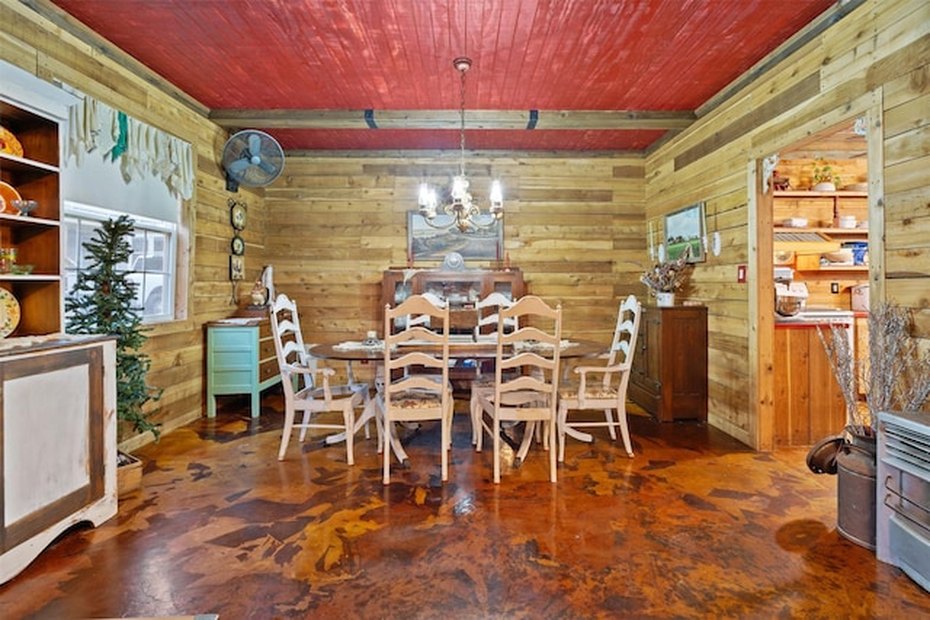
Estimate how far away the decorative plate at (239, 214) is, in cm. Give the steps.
Edge pixels: (238, 201), (238, 231)
Actual size: about 28.2 cm
Apparent size = 231 - 201 = 30 px
Focal length: about 480 px
Depth = focal length * actual size / apparent size = 480 * 28.2 / 30 = 451.2 cm
